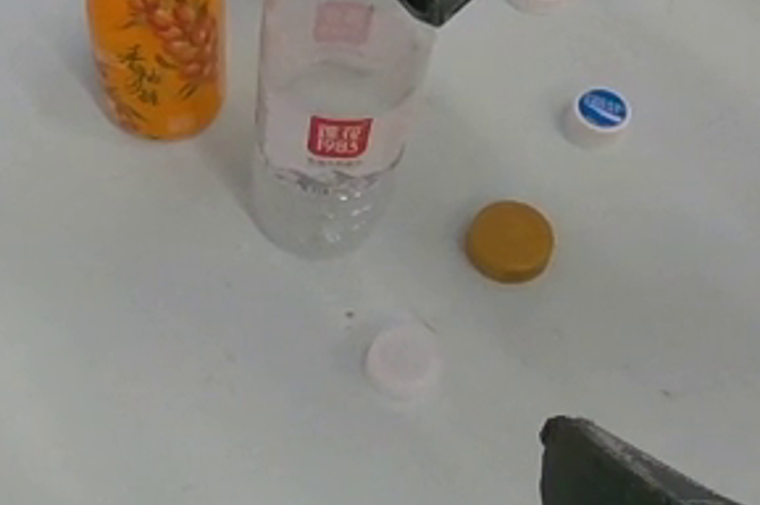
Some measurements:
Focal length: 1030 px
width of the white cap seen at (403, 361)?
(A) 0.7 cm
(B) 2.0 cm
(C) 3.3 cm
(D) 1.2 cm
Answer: C
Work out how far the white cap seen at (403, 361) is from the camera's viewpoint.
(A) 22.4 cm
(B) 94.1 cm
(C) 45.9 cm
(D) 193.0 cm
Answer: C
